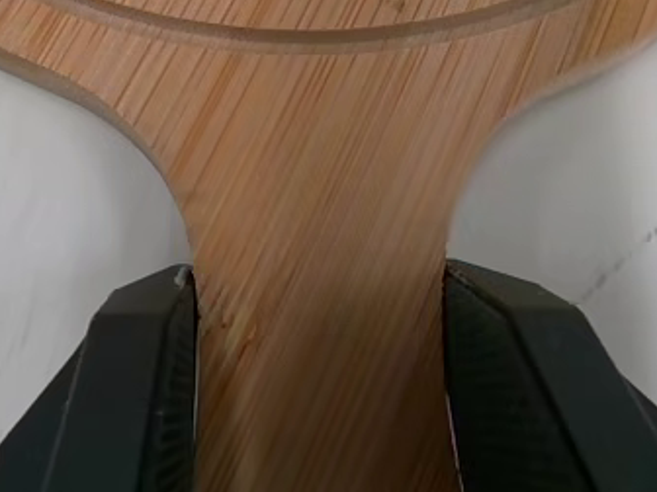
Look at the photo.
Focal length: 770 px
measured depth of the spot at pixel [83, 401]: 7 cm
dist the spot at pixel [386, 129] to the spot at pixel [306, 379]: 3 cm
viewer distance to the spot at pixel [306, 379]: 9 cm
